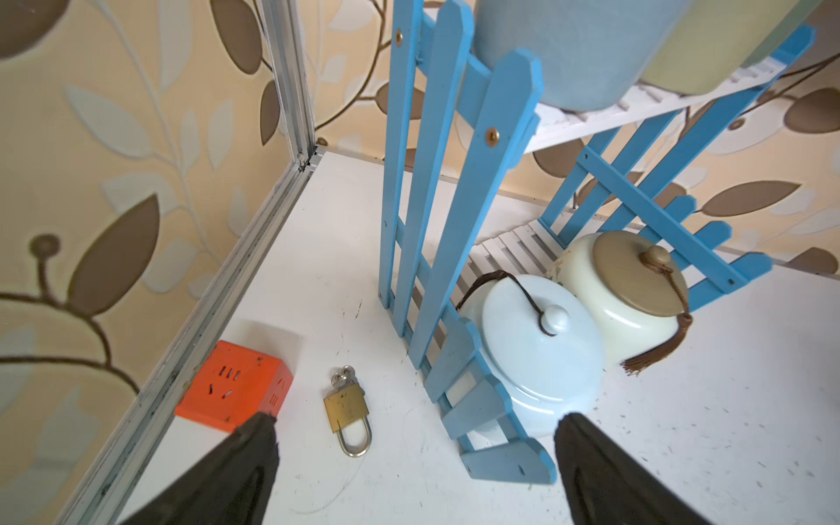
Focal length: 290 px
Prompt: If the screen darkens row by row starting at the bottom, which of the brass padlock or the brown tasselled lid goes dark first?
A) the brown tasselled lid B) the brass padlock
Response: B)

Prompt: If someone blew on the orange block at (240, 385) from the side facing away from the middle of the photo, which way would it drift in the image, right or left?
A) right B) left
Response: A)

Prompt: If the photo is rotated 90 degrees clockwise, which ends up farther left: the brown tasselled lid or the orange block at (240, 385)?
A) the brown tasselled lid B) the orange block
Response: B)

Prompt: If this photo is mirrored horizontally, which side of the brown tasselled lid will the orange block at (240, 385) be on, right or left?
A) right B) left
Response: A)

Prompt: If this shot were printed on clear film and looked at from the front, would the brass padlock appear on the right or left of the brown tasselled lid?
A) right B) left
Response: B)

